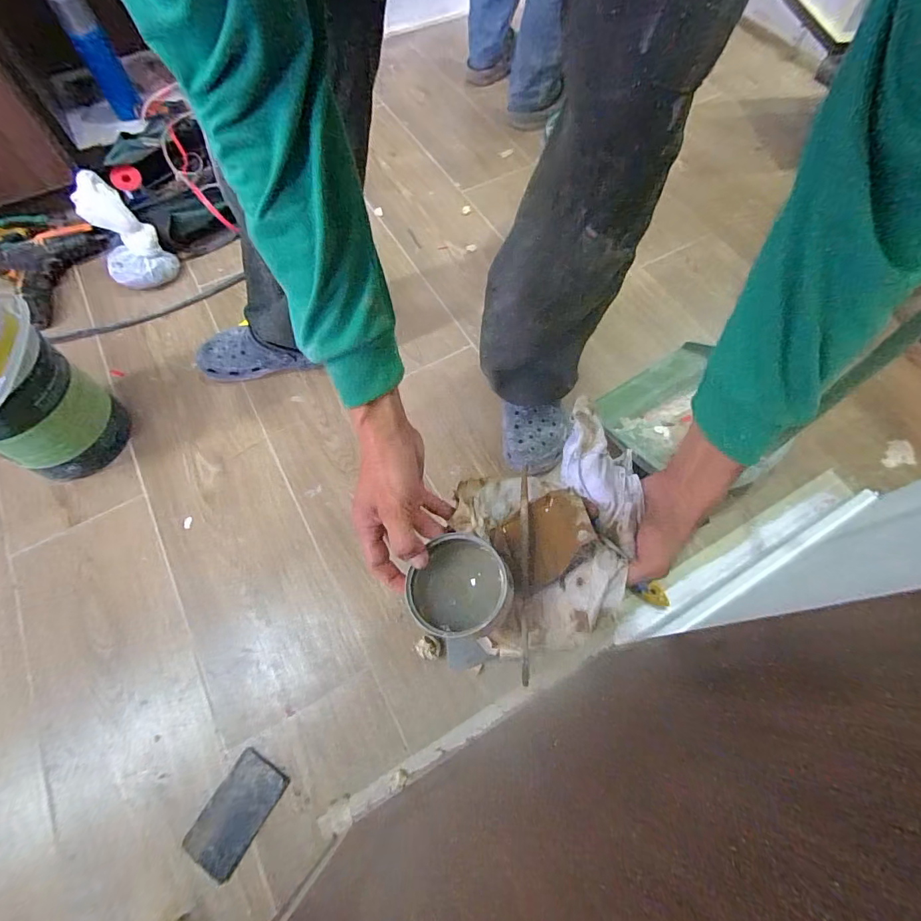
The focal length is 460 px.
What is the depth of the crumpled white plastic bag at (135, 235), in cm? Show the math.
Edges: (77, 172), (164, 286)
Real span ~ 27.0 cm
Apparent span = sqrt((164 - 77)**2 + (286 - 172)**2) = 143 px
Depth = focal length * real span / apparent span = 460 * 27.0 / 143 = 86.9 cm
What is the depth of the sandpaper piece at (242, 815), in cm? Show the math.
Edges: (269, 761), (200, 867)
Real span ~ 15.2 cm
Apparent span = sqrt((269 - 200)**2 + (867 - 761)**2) = 126 px
Depth = focal length * real span / apparent span = 460 * 15.2 / 126 = 55.5 cm
